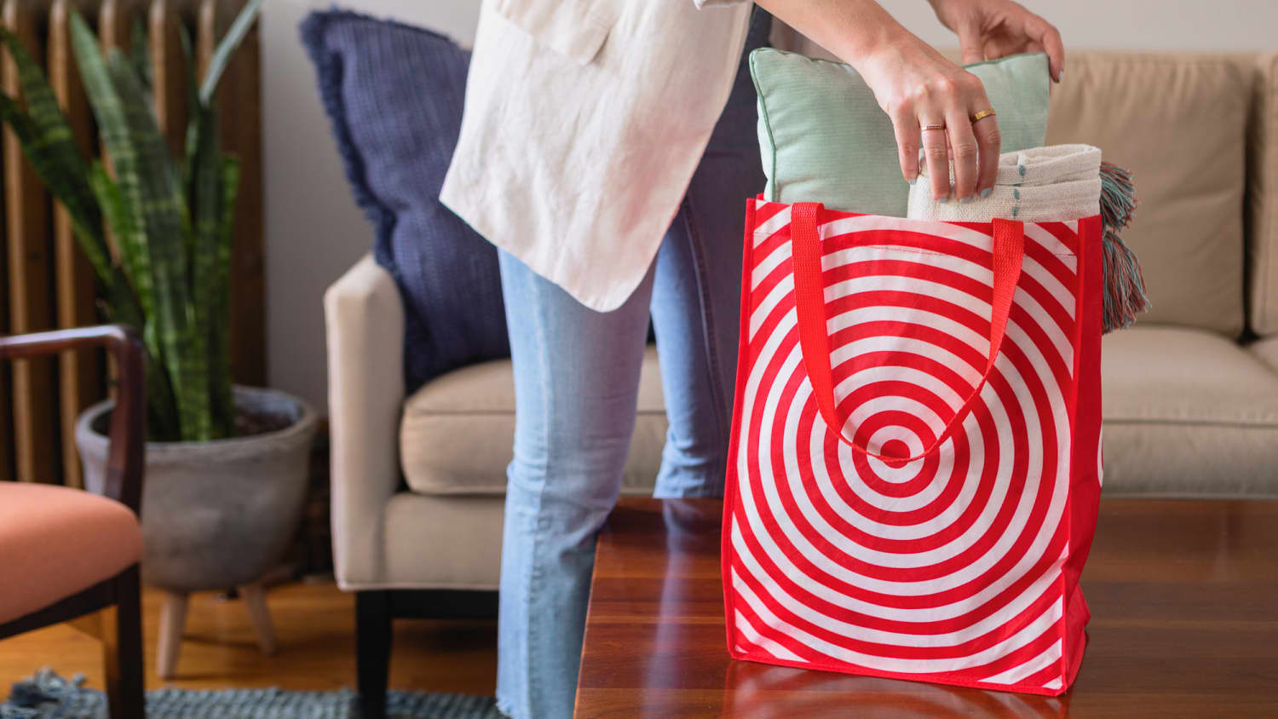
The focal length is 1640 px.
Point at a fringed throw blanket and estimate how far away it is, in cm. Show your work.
Location: (1057, 201)
Opposite edges: (924, 170), (1139, 265)
Apparent size = sqrt((1139 - 924)**2 + (265 - 170)**2) = 235 px
Actual size ~ 18.5 cm
Depth = focal length * actual size / apparent size = 1640 * 18.5 / 235 = 129.1 cm
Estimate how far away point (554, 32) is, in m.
1.541
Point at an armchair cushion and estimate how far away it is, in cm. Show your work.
Location: (406, 181)
Opposite edges: (360, 15), (463, 363)
Apparent size = sqrt((463 - 360)**2 + (363 - 15)**2) = 363 px
Actual size ~ 54.8 cm
Depth = focal length * actual size / apparent size = 1640 * 54.8 / 363 = 247.6 cm
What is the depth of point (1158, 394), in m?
2.306
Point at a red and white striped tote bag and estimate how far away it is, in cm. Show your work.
Location: (915, 445)
Opposite edges: (912, 678), (919, 222)
Apparent size = sqrt((919 - 912)**2 + (678 - 222)**2) = 456 px
Actual size ~ 36.9 cm
Depth = focal length * actual size / apparent size = 1640 * 36.9 / 456 = 132.7 cm
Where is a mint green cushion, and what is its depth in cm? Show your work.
Location: (858, 132)
Opposite edges: (761, 142), (1047, 104)
Apparent size = sqrt((1047 - 761)**2 + (142 - 104)**2) = 289 px
Actual size ~ 23.8 cm
Depth = focal length * actual size / apparent size = 1640 * 23.8 / 289 = 135.1 cm
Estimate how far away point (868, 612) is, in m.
1.370
